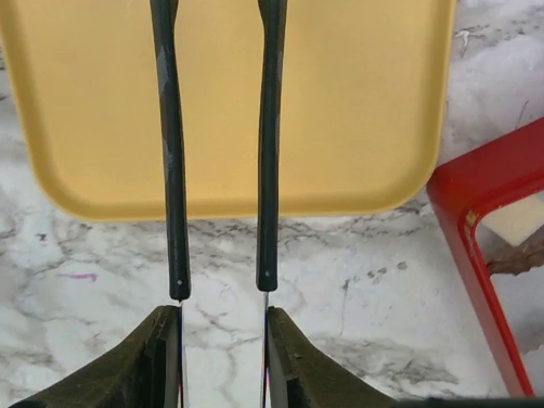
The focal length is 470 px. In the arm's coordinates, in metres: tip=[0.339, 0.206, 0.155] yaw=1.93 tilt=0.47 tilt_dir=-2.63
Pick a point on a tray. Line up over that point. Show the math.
Tray: pixel (370, 41)
Spot straight below the gripper: (249, 197)
Gap right in the image ≈ 0.059 m
Gap up in the image ≈ 0.081 m
Image right, in the arm's axes = (cos(yaw), sin(yaw)) = (cos(1.93), sin(1.93)) = (-0.352, 0.936)
Image up, in the arm's axes = (-sin(yaw), cos(yaw)) = (-0.936, -0.352)
Move = gap right × image right + gap up × image up = 0.059 × (-0.352, 0.936) + 0.081 × (-0.936, -0.352) = (-0.097, 0.027) m
Target = tip + move = (0.339, 0.206) + (-0.097, 0.027) = (0.242, 0.233) m
Distance to move = √((-0.097)² + 0.027²) = 0.101 m
Already lined up (within 0.02 m)? 0.101 ≥ 0.02, so no
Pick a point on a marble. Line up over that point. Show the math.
Marble: pixel (25, 285)
Spot straight below the gripper: (249, 197)
Gap right in the image ≈ -0.151 m
Gap up in the image ≈ -0.065 m
Image right, in the arm's axes = (cos(yaw), sin(yaw)) = (cos(1.93), sin(1.93)) = (-0.352, 0.936)
Image up, in the arm's axes = (-sin(yaw), cos(yaw)) = (-0.936, -0.352)
Move = gap right × image right + gap up × image up = -0.151 × (-0.352, 0.936) + (-0.065) × (-0.936, -0.352) = (0.114, -0.118) m
Target = tip + move = (0.339, 0.206) + (0.114, -0.118) = (0.453, 0.088) m
Distance to move = √(0.114² + (-0.118)²) = 0.164 m
Already lined up (within 0.02 m)? 0.164 ≥ 0.02, so no
